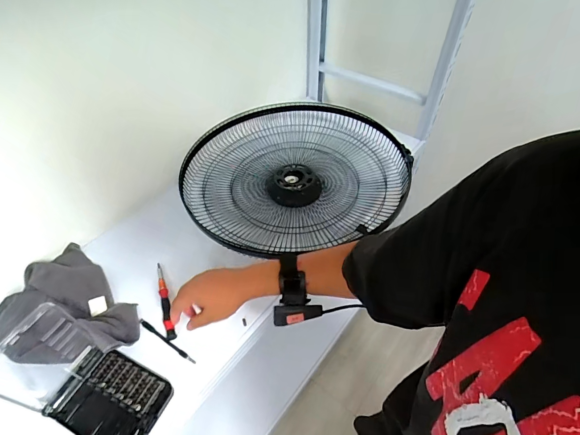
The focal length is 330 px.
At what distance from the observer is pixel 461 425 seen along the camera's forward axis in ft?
0.772

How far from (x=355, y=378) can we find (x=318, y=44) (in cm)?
123.7

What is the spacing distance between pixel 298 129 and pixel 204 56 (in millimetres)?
408

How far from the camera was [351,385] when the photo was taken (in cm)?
135.6

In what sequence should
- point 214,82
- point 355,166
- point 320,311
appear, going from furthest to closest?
1. point 214,82
2. point 355,166
3. point 320,311

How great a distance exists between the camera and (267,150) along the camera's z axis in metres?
0.848

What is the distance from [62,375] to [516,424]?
1.930 ft

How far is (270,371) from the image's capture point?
1303mm

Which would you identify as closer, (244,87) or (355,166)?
(355,166)

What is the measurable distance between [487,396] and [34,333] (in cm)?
61.5

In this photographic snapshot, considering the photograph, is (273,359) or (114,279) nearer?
(114,279)

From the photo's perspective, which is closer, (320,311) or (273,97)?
(320,311)

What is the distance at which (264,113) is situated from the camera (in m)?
0.898

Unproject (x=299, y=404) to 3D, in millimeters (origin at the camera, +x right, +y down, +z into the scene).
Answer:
(37, 745, 1324)

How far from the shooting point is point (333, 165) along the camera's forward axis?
81.1 centimetres

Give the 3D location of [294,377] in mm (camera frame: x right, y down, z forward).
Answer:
(16, 638, 1328)

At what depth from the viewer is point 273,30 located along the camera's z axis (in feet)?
2.879

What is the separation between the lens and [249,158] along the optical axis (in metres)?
0.839

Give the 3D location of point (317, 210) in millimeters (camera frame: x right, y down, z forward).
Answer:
(63, -17, 772)

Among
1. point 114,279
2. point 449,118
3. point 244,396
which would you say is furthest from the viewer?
point 244,396

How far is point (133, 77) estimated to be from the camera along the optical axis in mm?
1076

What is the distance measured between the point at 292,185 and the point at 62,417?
56.4 cm

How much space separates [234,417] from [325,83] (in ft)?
3.980
